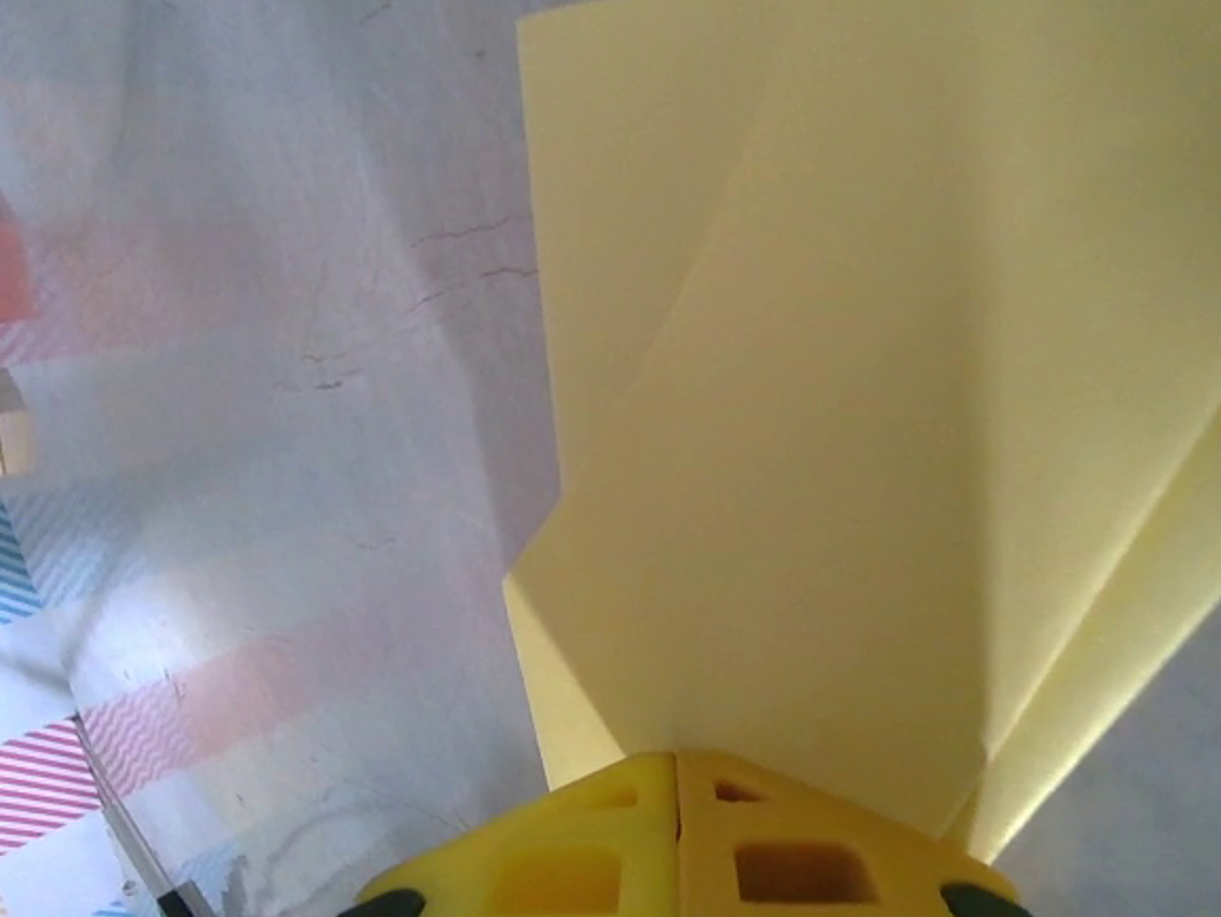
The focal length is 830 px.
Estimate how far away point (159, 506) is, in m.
0.232
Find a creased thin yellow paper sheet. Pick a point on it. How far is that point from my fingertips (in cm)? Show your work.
Where the fingertips would meet: pixel (679, 799), depth ≈ 9.3 cm
Creased thin yellow paper sheet: pixel (964, 320), depth ≈ 5.6 cm
Ahead = object depth - fingertip depth = 5.6 - 9.3 = -3.7 cm
Right of the fingertips ≈ 1.9 cm
Down from the fingertips ≈ -4.6 cm
Total distance = sqrt(ahead^2 + right^2 + down^2) = sqrt((-3.7)^2 + 1.9^2 + (-4.6)^2) = 6.2 cm
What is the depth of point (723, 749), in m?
0.087
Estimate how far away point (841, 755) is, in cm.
7.6
